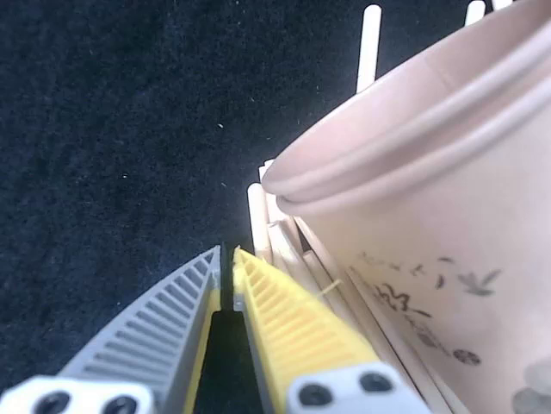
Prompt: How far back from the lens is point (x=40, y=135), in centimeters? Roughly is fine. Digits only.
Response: 13

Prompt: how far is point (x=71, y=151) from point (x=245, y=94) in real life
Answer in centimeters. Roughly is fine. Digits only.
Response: 6

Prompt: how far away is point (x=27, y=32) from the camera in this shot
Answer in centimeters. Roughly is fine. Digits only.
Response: 13

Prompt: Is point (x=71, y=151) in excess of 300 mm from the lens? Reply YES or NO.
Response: NO.

